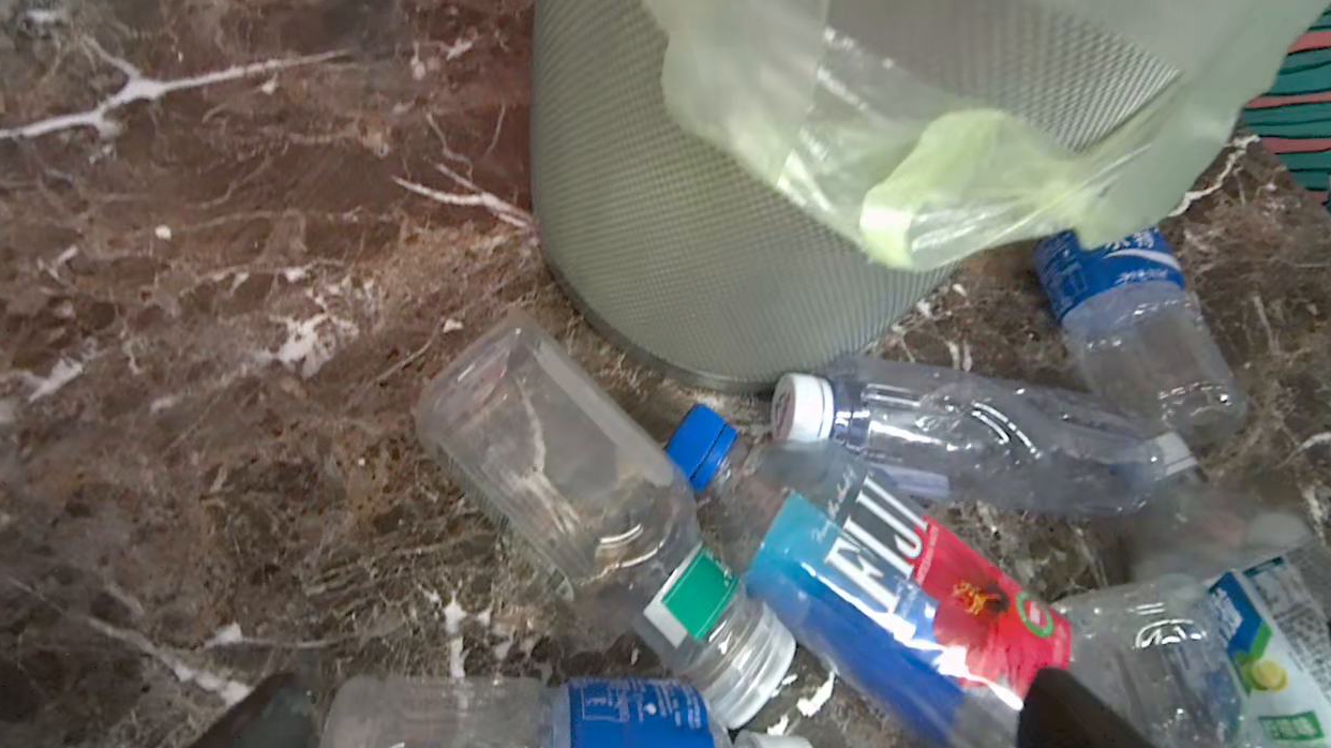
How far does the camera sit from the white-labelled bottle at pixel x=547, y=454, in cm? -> It's 26.8 centimetres away.
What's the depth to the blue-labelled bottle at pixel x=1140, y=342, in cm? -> It's about 36.8 centimetres away.
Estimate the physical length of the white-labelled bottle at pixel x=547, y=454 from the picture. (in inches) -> I'd put the white-labelled bottle at pixel x=547, y=454 at 6.3 inches.
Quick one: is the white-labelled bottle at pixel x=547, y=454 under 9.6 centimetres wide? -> Yes.
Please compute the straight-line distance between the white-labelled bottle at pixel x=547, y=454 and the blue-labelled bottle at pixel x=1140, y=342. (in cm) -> That's roughly 30.6 centimetres.
